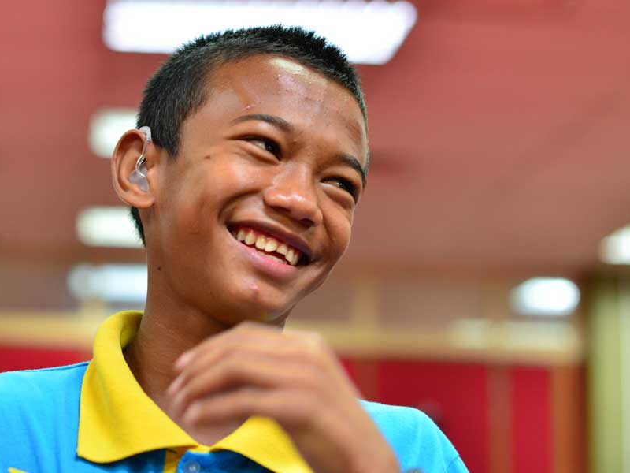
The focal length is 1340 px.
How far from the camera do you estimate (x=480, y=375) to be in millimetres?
10029

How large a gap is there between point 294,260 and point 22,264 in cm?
895

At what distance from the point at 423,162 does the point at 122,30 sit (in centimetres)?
223

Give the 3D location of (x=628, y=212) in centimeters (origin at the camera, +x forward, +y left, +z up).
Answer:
(761, -178, 14)

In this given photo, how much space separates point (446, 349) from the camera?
32.9 ft

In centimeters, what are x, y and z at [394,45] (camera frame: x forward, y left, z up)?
(486, -29, 69)

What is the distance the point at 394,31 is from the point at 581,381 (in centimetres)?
593

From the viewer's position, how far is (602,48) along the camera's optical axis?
4944 millimetres

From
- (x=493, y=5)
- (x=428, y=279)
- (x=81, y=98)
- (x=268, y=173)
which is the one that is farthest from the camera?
(x=428, y=279)

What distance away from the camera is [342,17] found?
4.52 meters

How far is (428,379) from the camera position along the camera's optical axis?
9.88 meters

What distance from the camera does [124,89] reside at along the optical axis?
556 centimetres

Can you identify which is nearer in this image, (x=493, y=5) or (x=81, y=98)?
(x=493, y=5)

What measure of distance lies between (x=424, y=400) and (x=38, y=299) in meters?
2.89

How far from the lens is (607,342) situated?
10.00 m

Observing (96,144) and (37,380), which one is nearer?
(37,380)

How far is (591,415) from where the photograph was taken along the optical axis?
994 centimetres

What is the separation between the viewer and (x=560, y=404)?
10060 mm

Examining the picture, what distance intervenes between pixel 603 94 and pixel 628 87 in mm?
114

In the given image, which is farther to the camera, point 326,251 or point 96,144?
point 96,144

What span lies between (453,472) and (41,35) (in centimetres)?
413

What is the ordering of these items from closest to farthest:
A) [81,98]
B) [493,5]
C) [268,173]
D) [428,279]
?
1. [268,173]
2. [493,5]
3. [81,98]
4. [428,279]

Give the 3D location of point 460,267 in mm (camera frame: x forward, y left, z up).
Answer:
(9600, -1041, -223)
